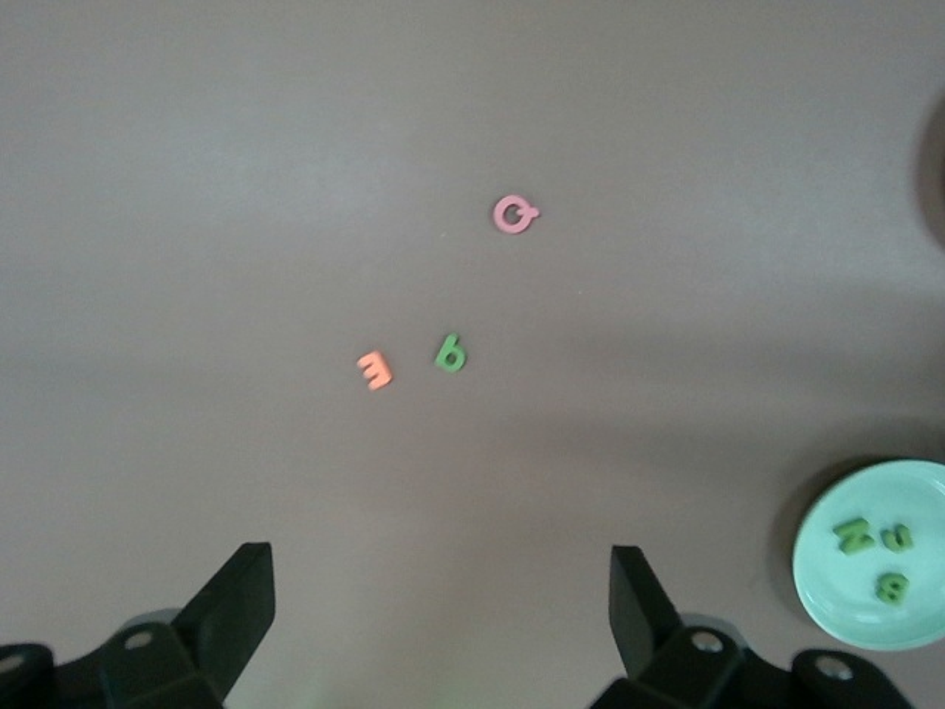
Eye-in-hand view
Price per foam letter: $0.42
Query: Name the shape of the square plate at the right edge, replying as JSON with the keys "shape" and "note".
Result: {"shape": "round", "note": "The plate is round, not square."}
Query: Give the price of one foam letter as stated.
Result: One foam letter costs $0.42.
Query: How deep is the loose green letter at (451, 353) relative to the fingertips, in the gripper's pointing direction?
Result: 37.7 cm
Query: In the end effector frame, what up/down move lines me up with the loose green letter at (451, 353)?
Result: 3.6 cm up
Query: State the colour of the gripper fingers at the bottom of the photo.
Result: The gripper fingers are black.
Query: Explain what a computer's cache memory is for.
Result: Cache memory keeps frequently used data close to the processor so that it can be accessed faster.
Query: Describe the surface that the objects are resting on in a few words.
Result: A plain, smooth grey surface
